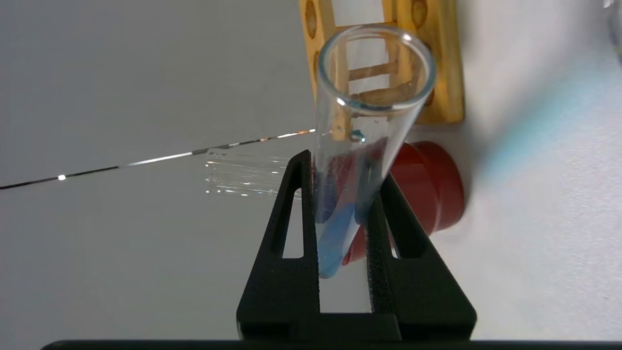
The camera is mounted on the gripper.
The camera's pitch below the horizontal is 13°.
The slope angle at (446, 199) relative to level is 90°.
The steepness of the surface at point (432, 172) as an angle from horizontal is 87°.
